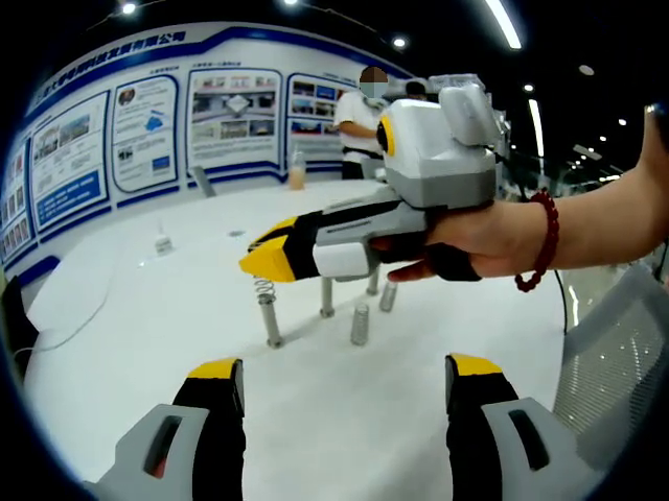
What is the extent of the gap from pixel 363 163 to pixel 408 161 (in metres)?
1.49

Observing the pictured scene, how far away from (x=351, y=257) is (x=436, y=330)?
0.547ft

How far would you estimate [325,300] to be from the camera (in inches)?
9.17

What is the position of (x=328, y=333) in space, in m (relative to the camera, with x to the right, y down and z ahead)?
(-0.012, 0.081, 0.219)

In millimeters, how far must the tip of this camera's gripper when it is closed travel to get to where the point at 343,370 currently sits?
77

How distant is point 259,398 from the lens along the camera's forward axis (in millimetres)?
145

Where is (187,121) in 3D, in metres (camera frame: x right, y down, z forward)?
(-1.359, -1.198, 1.353)

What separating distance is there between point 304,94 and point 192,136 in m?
1.25

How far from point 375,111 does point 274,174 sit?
1.24m

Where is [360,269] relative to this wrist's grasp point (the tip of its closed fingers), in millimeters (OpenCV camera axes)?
(8, -51, 7)

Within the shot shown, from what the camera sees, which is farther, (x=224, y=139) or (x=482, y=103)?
(x=224, y=139)

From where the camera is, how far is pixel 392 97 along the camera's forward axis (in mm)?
2215

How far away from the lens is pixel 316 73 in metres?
1.86

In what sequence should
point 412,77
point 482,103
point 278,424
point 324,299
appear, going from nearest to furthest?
point 482,103
point 278,424
point 324,299
point 412,77

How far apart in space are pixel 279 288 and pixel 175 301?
0.15 meters

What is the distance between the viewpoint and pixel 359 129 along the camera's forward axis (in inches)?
53.48

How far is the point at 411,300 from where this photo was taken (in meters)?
0.27

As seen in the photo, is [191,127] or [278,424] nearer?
[278,424]

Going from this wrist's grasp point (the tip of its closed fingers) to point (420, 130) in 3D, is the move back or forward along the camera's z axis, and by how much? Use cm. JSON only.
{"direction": "back", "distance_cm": 1.9}

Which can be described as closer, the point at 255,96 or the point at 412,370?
the point at 412,370

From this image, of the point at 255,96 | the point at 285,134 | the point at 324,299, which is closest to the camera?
the point at 324,299

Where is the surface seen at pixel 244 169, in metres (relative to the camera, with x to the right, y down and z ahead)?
(-0.949, -0.853, 1.931)

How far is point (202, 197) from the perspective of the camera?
69.65 inches

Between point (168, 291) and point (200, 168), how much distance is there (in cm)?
116.0

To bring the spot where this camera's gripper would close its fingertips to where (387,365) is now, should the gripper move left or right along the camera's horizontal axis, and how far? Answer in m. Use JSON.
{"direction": "right", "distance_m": 0.040}

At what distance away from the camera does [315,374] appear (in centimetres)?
17.3

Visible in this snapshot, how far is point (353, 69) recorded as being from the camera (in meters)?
2.08
